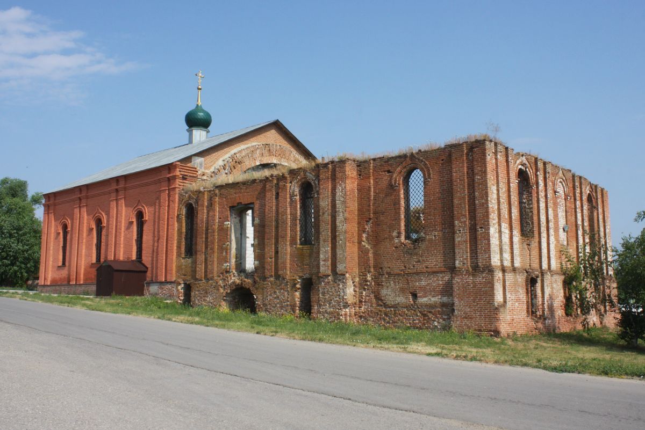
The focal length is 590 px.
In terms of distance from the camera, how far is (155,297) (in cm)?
2617

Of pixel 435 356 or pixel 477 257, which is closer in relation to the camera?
pixel 435 356

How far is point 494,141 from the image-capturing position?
674 inches

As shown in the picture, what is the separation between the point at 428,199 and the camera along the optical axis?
1791cm

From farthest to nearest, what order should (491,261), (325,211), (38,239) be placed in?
(38,239) → (325,211) → (491,261)

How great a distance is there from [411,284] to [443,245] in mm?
1574

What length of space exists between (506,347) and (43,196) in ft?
100

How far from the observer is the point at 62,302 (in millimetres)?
23719

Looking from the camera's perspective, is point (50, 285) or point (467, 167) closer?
point (467, 167)

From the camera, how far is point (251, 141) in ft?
100

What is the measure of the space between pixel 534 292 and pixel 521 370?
6.70m

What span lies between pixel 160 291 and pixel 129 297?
4.42 ft

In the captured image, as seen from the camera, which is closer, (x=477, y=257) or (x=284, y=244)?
(x=477, y=257)

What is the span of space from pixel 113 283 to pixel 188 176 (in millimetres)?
5917

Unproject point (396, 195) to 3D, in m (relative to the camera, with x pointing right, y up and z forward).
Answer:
(2.33, 0.61, 18.62)

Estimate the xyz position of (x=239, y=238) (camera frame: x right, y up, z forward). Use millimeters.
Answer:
(-3300, -924, 23656)

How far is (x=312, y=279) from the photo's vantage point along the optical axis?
20.1m

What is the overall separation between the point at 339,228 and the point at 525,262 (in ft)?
19.1

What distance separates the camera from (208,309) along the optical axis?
891 inches

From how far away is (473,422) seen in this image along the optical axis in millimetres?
7039

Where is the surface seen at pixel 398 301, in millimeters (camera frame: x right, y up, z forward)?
(2329, -2666, 18109)

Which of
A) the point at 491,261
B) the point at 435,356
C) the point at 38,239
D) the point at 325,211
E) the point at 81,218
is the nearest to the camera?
the point at 435,356

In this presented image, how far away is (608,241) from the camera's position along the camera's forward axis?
79.2 ft
